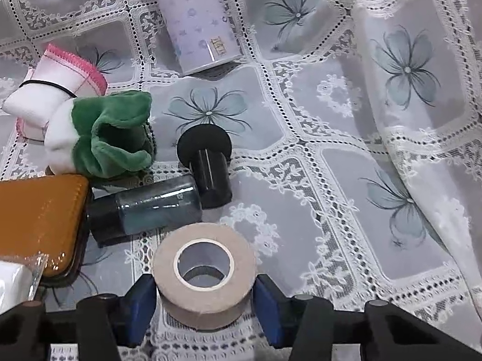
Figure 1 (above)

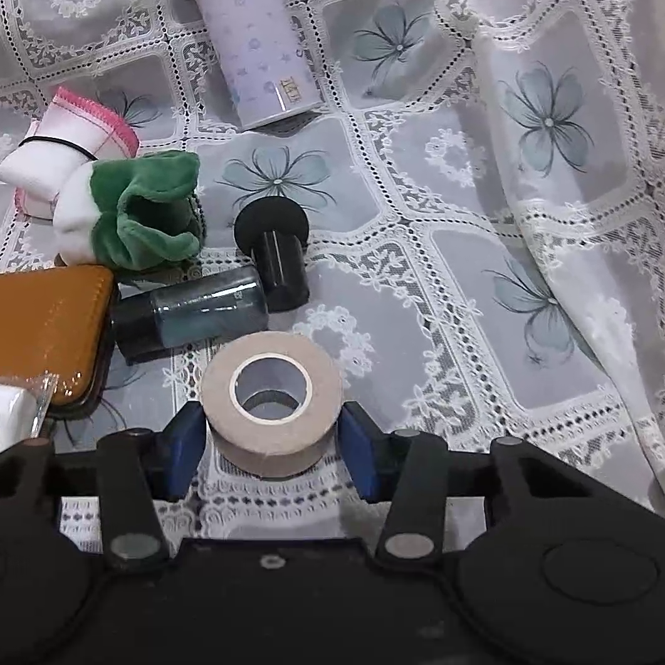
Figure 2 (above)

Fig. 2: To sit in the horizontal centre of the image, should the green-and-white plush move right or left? right
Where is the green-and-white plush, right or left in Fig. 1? left
